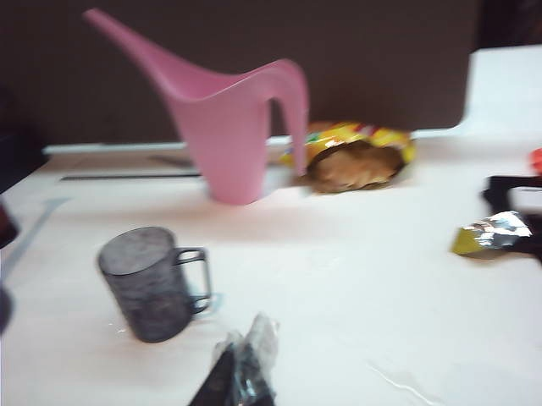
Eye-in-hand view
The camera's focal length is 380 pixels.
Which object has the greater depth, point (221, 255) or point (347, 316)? point (221, 255)
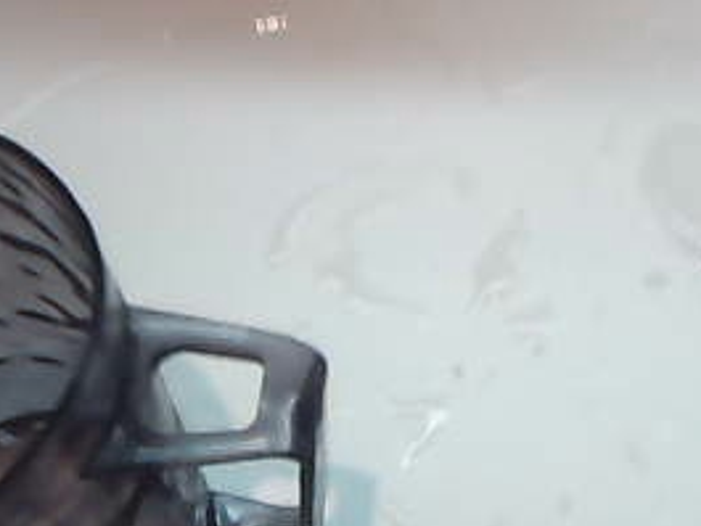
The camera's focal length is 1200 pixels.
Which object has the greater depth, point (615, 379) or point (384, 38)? point (384, 38)
